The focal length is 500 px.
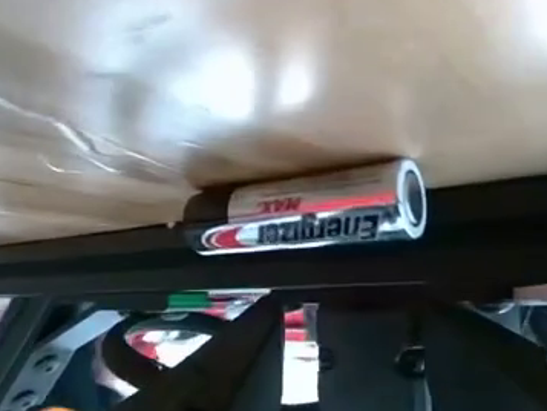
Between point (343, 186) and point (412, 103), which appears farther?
point (343, 186)

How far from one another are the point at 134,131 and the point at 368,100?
4.1cm

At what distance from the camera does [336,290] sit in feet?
0.41

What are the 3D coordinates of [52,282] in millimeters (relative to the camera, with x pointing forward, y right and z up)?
(205, -88, -31)

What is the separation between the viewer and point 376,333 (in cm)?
10.8

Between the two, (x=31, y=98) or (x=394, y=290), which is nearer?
(x=31, y=98)

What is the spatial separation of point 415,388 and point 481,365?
3.1 cm

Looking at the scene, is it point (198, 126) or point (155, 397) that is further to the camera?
point (198, 126)

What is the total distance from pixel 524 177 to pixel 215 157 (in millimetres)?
67

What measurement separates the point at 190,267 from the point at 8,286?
0.405 ft

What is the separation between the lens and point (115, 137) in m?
0.09

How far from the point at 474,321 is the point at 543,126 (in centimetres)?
3.6

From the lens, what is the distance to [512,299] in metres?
0.10

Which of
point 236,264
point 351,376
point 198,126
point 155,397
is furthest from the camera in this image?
point 236,264

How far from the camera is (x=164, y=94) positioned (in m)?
0.08

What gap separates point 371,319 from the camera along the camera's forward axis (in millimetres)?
111

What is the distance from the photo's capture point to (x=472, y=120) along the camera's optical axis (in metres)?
0.08

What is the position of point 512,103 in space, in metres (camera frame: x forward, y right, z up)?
(0.075, 0.037, 0.016)

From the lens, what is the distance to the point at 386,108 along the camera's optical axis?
0.08 metres

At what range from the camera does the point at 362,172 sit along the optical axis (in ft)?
0.34

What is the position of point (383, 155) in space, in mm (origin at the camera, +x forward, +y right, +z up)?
(99, 22, 10)

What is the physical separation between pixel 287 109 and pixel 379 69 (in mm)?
18

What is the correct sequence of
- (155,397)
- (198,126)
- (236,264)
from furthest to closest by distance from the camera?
1. (236,264)
2. (198,126)
3. (155,397)
